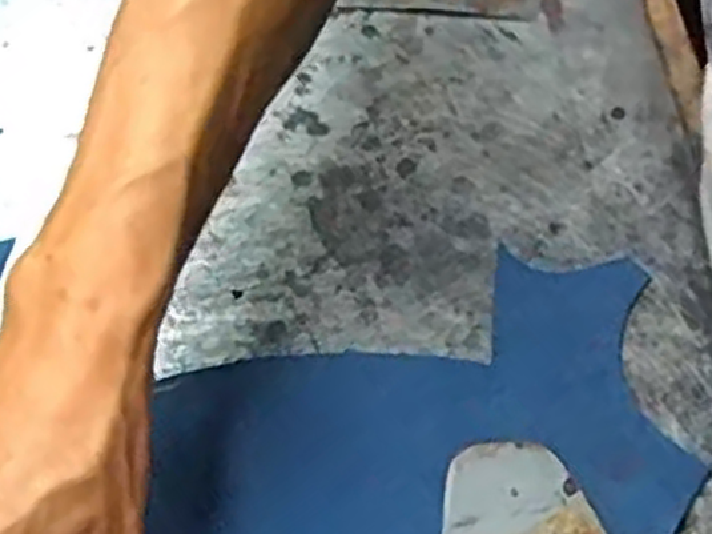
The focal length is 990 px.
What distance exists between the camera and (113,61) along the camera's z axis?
0.334 metres

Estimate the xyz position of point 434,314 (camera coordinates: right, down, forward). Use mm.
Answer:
(33, 20, 447)

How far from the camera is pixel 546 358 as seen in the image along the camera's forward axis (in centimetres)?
43.5

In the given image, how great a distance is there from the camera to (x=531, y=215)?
0.477m

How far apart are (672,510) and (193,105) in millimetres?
237

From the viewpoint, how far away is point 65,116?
0.510 m

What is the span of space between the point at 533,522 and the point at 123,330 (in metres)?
0.181

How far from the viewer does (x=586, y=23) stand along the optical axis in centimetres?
54.1

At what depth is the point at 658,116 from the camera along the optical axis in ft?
1.643

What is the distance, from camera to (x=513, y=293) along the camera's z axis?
1.484ft

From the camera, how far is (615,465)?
40.8cm

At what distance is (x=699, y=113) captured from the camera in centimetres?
51.9

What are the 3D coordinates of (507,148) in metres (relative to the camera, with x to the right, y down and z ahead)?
(0.073, -0.059, 0.498)

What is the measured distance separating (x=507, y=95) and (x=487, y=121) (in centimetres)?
2.0

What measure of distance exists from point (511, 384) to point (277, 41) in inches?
6.91

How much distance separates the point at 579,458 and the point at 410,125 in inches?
7.35

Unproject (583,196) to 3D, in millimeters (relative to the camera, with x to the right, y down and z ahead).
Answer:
(105, -34, 482)
